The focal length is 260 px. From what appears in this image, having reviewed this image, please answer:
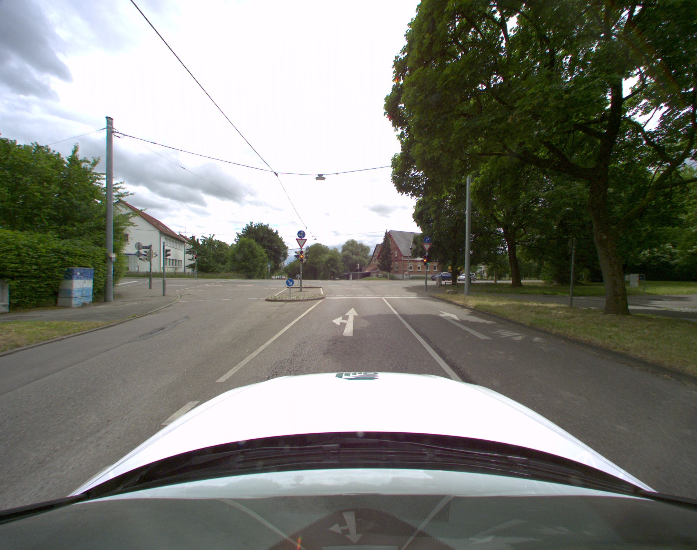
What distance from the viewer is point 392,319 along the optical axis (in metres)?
8.47

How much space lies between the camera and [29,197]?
10.5m

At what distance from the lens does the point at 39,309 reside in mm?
9642

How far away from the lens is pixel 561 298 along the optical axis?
14227mm

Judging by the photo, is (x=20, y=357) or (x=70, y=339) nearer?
(x=20, y=357)

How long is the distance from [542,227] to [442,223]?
21.5ft

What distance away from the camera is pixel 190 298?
15.7 metres

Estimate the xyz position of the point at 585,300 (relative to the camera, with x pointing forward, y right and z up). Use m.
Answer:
(13.27, 11.82, -1.34)

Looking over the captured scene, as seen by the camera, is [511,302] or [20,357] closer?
[20,357]

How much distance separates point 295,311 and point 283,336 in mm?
4004

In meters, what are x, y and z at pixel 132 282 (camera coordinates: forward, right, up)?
(26.95, -22.81, -0.89)

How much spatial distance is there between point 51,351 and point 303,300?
8942 mm

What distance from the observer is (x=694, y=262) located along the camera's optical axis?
3230cm

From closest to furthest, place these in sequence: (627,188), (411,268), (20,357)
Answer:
(20,357) → (627,188) → (411,268)

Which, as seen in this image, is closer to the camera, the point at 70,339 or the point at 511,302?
the point at 70,339

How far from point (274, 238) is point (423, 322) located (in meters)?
61.7

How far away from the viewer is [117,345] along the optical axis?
554cm

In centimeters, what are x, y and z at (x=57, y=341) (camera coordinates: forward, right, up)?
(589, -668, -151)

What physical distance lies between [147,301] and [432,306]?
47.9 feet

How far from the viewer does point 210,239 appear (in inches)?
1842

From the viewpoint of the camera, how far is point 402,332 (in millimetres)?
6624

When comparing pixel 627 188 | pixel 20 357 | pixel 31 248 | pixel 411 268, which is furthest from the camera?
pixel 411 268

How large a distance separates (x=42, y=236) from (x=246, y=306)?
7.78m
